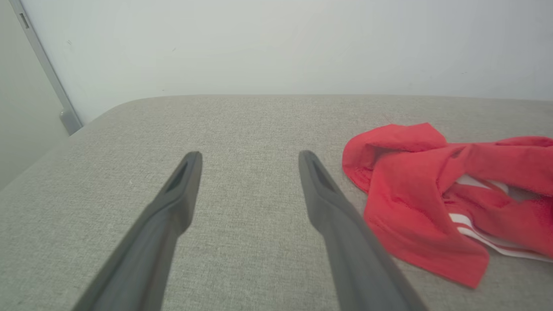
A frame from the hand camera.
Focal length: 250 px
Is it more than 24 centimetres from the camera to the garment at 439,204? Answer yes or no. no
distance camera the surface at 250,134
A rough figure will do. approximately 32 centimetres
Which one is closer to the lens, the surface at 448,88 or the surface at 483,230, in this image? the surface at 483,230
What is the distance between the camera and the surface at 119,15? A rough figure will do. approximately 55 centimetres
I'd like the distance from the camera to the surface at 319,28. A rough figure will do. approximately 54 centimetres
Tell me how far into the scene the surface at 305,246 sits, measured from the camera. A rough figure will do. approximately 20 centimetres
